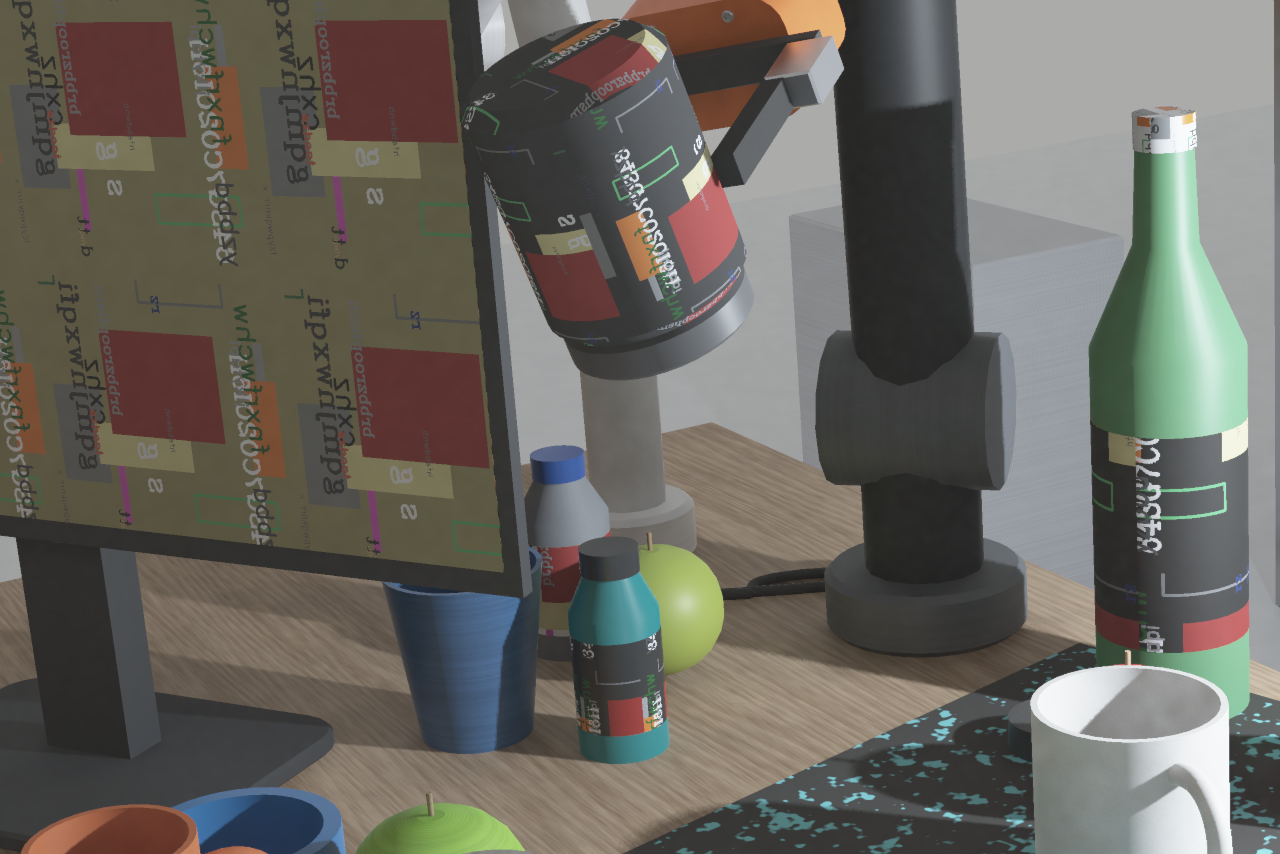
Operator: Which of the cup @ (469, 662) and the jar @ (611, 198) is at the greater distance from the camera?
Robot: cup
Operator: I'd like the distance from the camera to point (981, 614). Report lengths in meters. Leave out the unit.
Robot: 1.35
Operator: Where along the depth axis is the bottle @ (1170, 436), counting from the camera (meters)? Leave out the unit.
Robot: 1.20
